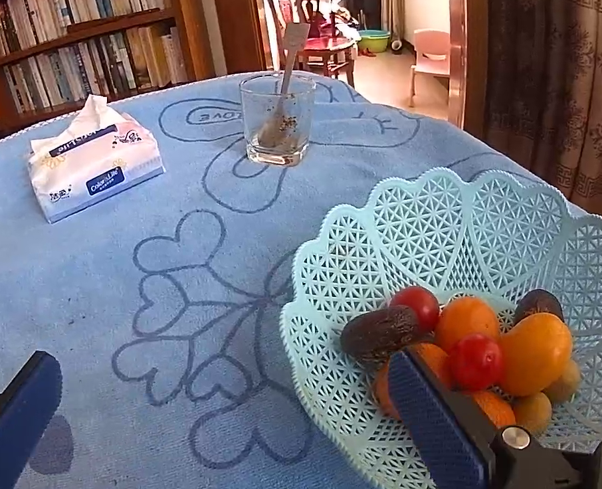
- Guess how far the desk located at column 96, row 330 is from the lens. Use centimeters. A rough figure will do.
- Looks like 24 centimeters.
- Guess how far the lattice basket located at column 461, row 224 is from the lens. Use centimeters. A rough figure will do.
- Looks like 26 centimeters.
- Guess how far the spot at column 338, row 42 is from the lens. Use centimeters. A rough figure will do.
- Looks like 279 centimeters.
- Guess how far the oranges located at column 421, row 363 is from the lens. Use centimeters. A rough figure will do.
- Looks like 10 centimeters.
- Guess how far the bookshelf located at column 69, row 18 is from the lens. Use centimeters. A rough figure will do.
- Looks like 105 centimeters.
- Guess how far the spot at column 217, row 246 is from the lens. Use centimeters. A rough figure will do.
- Looks like 30 centimeters.
